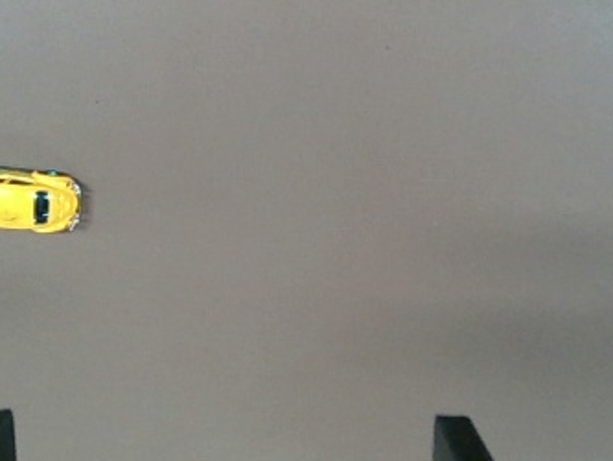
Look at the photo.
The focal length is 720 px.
Prompt: How far away from the fingertips is the car?
Response: approximately 40.9 centimetres

